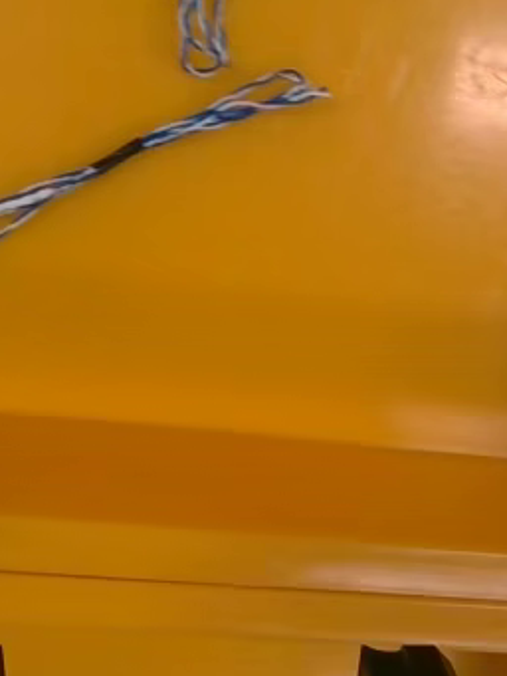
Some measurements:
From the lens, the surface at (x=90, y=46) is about 23.3 centimeters away.
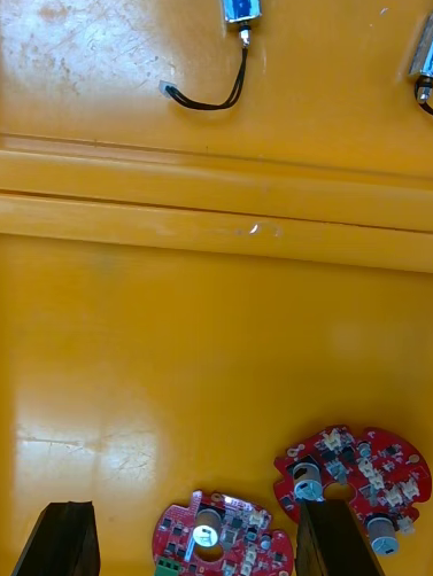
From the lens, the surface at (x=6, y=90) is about 21.5 centimeters away.
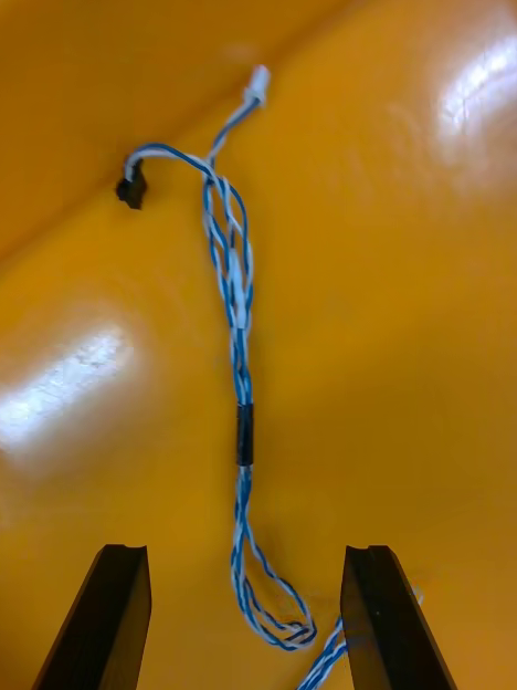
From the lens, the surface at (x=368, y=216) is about 12.4 centimeters away.
